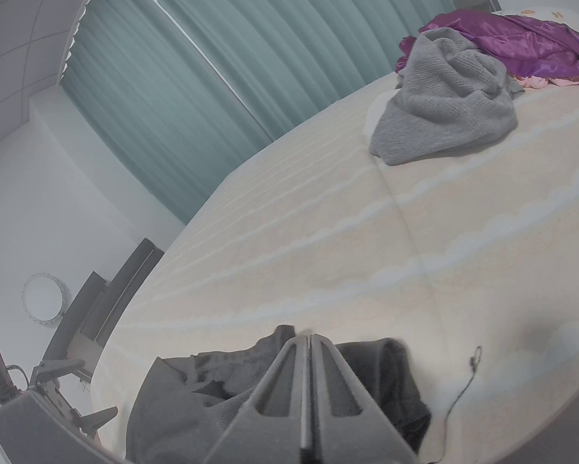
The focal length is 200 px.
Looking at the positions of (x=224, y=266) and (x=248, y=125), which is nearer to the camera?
(x=224, y=266)

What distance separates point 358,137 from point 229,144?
59.73 inches

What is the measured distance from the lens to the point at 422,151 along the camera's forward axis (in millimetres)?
168

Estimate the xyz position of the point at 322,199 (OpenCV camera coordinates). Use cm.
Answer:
(4.3, -4.2, 25.6)

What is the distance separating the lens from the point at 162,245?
6.955 feet

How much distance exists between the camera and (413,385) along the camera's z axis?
6.9 cm

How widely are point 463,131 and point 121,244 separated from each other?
8.562 feet

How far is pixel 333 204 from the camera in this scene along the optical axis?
231 mm

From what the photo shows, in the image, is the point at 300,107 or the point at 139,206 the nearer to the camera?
the point at 300,107

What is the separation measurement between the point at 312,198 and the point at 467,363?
0.247 meters

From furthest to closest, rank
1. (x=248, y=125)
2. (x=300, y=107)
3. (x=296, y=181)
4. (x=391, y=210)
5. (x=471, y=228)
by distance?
(x=248, y=125), (x=300, y=107), (x=296, y=181), (x=391, y=210), (x=471, y=228)

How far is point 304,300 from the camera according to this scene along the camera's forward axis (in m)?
0.157

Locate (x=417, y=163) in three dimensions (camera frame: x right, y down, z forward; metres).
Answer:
(0.132, -0.072, 0.179)

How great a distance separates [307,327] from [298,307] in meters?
0.022

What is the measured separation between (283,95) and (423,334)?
1539 mm

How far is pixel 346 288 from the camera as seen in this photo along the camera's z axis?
5.49 inches

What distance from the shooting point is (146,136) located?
1.647 metres

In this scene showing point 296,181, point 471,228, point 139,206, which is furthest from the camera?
point 139,206

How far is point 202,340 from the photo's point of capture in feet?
0.672

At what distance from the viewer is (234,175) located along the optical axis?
3.780ft

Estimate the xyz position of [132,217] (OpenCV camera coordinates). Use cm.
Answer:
(-174.8, -16.7, 191.0)

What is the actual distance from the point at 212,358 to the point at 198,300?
5.87 inches

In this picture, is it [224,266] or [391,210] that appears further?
[224,266]
